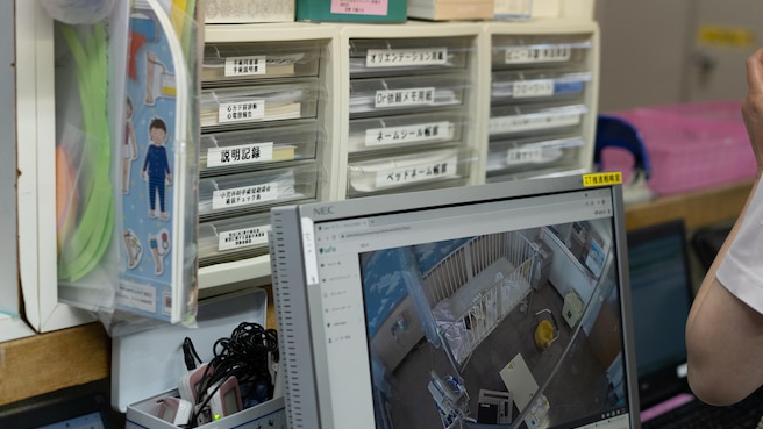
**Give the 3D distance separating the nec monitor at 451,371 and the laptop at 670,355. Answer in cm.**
75.6 cm

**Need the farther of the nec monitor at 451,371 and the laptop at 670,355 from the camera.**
The laptop

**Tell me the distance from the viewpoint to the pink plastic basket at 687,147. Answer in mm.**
2238 mm

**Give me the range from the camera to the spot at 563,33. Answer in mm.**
1769 mm

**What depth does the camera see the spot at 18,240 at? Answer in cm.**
133.9 cm

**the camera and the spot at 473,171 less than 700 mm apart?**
No

